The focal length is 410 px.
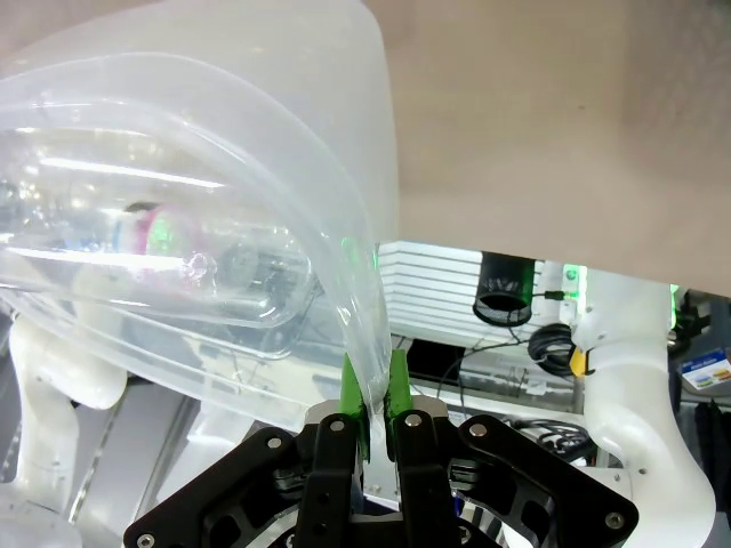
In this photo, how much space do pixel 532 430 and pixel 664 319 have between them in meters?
0.482

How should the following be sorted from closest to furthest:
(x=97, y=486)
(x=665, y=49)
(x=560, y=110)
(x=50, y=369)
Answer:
(x=665, y=49) < (x=560, y=110) < (x=50, y=369) < (x=97, y=486)

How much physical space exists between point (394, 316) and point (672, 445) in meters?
0.577

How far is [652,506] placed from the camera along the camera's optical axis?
29.7 cm

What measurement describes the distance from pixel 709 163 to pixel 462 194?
203mm

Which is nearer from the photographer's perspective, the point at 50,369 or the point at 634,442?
the point at 634,442

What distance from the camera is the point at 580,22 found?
181mm

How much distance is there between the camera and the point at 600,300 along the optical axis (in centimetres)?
45.4

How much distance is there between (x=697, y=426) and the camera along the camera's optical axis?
1802 mm

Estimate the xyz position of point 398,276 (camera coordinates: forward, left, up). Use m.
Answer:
(0.713, -0.055, 0.010)

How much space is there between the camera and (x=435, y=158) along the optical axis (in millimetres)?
304

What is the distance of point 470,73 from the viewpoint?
0.776ft

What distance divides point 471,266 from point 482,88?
0.419 m

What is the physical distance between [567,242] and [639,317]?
18.0cm

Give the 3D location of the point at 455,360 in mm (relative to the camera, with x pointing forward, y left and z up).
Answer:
(882, -194, -169)

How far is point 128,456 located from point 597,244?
11.234 ft

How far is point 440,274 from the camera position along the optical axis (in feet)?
2.210

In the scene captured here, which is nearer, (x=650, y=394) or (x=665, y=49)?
(x=665, y=49)

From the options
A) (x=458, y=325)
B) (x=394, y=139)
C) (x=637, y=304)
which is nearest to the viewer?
(x=394, y=139)

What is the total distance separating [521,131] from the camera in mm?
260

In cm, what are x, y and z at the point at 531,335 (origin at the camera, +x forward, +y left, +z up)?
(73.8, -31.3, -9.9)

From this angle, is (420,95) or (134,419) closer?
(420,95)

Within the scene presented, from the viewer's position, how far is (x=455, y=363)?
0.875m
